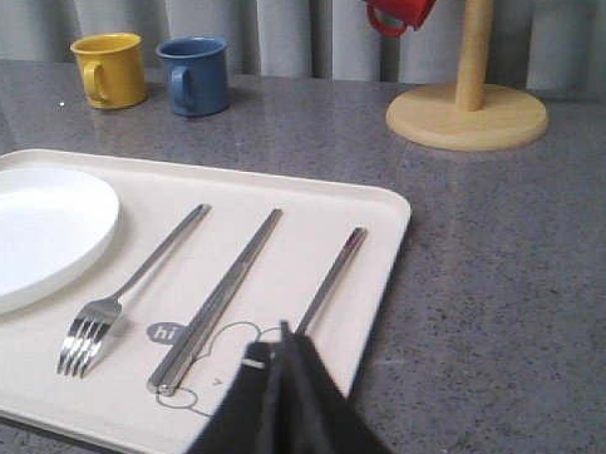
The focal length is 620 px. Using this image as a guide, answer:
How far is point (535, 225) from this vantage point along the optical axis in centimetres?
44.7

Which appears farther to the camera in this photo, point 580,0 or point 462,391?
point 580,0

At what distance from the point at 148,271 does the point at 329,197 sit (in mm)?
153

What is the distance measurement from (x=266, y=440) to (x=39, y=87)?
769mm

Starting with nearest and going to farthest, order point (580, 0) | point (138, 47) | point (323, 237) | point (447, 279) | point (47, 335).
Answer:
point (47, 335), point (447, 279), point (323, 237), point (580, 0), point (138, 47)

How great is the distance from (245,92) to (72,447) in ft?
1.61

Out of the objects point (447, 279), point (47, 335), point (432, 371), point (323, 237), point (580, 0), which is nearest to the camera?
point (432, 371)

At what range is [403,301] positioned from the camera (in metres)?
0.38

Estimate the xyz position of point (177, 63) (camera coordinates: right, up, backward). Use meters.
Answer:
(-0.127, 0.166, -0.619)

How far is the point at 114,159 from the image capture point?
53.5 cm

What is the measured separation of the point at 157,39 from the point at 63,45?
0.16 meters

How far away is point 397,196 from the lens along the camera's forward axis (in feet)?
1.51

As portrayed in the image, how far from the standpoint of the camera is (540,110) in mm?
588

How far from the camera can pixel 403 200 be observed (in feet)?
1.49

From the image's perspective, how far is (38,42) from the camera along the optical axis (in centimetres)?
85.4

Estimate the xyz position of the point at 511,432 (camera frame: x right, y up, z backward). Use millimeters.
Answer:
(97, -96, -298)

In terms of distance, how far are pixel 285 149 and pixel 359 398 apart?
302 mm

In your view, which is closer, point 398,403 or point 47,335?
point 398,403

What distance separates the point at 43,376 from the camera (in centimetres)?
33.3

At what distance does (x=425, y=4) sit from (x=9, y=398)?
0.45 m

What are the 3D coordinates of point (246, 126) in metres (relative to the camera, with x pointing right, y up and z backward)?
(-0.057, 0.102, -0.620)

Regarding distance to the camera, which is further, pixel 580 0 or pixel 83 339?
pixel 580 0

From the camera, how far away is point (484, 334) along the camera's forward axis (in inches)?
13.92
